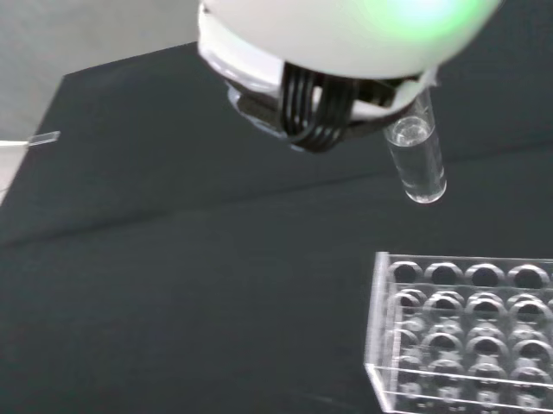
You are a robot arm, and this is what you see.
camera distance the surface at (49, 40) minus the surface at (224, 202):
42.7 centimeters.
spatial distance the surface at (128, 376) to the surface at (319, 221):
20.7 centimeters.
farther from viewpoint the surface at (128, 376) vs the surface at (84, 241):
The surface at (84, 241).
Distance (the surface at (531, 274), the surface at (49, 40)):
89.2 centimeters.
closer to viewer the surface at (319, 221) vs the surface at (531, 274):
The surface at (531, 274).
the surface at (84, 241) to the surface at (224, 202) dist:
15.4 centimeters.
